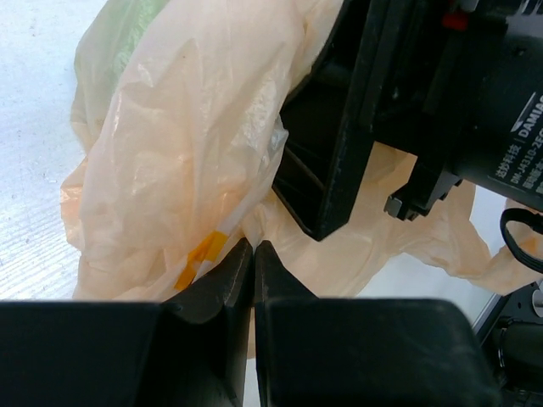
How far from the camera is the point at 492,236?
37.9 centimetres

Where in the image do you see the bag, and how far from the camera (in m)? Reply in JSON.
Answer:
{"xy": [187, 145], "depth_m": 0.119}

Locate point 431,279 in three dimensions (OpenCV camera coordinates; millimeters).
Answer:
(157, 68, 316)

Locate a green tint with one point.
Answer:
[119,34]

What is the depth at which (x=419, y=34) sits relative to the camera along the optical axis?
9.3 centimetres

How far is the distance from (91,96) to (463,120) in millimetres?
191

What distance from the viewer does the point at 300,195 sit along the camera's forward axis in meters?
0.138

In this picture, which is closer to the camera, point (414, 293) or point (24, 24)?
point (24, 24)

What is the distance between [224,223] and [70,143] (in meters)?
0.129

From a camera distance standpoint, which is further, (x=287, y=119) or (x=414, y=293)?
(x=414, y=293)

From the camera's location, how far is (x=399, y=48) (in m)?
0.092

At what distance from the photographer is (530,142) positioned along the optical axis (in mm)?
107

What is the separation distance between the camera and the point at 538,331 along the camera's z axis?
29.2cm

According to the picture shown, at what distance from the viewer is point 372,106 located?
9.8 centimetres

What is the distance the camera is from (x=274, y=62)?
0.368 feet

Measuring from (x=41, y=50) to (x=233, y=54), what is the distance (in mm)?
155

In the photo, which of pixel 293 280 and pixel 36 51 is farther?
pixel 36 51

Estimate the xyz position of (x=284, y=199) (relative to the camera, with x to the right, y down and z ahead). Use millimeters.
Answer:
(7, -4, 140)

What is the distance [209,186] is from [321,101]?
5.2 cm
